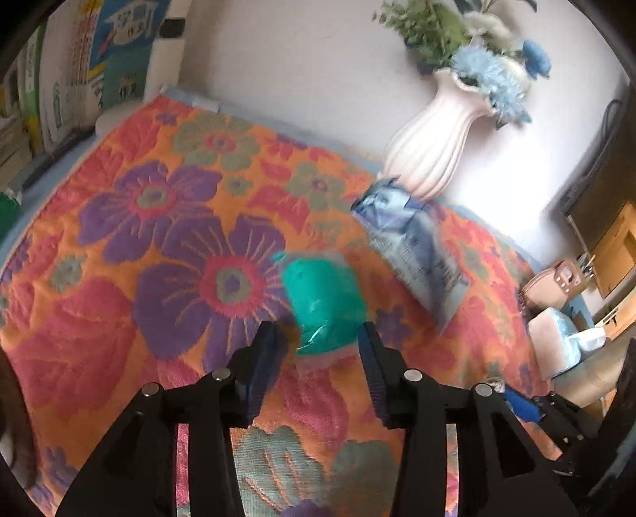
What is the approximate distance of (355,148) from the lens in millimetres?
340

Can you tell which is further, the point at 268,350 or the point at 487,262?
the point at 487,262

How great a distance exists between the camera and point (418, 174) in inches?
9.51

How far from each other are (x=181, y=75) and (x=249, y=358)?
38.8 centimetres

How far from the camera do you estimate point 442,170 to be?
232mm

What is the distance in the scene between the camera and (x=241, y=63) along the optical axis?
0.251m

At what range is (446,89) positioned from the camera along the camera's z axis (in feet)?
0.601

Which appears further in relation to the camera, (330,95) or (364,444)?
(330,95)

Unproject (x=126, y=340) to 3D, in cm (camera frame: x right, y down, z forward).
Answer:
(-9.3, 3.7, 9.0)

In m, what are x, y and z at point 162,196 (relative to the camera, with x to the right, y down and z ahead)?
(-0.113, -0.051, 0.151)

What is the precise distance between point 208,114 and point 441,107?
0.264 metres

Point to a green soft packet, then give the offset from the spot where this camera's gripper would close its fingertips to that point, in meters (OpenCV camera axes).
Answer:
[324,302], offset (0.005, -0.017, -0.013)

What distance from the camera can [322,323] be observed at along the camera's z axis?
0.374ft

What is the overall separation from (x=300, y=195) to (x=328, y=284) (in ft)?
0.369

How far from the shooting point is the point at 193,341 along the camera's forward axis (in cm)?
10.6

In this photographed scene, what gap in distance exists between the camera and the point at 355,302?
125 millimetres

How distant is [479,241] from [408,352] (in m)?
0.273

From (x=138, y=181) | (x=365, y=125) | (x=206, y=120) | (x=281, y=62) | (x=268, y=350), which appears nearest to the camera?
(x=268, y=350)
